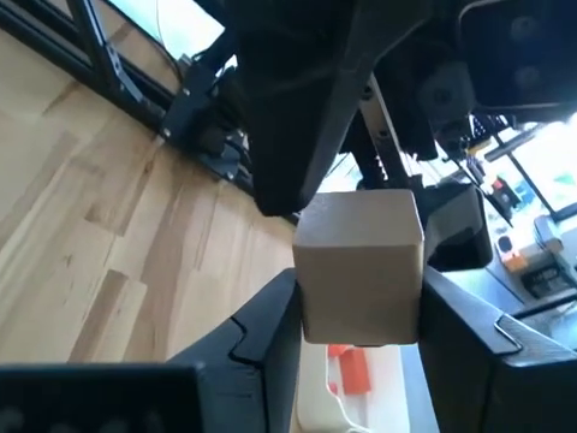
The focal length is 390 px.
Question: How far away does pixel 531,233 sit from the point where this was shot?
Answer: 207.8 inches

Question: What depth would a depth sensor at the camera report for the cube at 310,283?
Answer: 3.6 inches

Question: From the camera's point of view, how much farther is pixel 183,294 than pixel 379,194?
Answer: 14.3 inches

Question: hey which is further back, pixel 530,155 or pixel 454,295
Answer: Pixel 530,155

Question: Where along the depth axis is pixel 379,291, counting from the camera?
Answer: 3.6 inches

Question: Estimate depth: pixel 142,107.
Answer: 21.3 inches

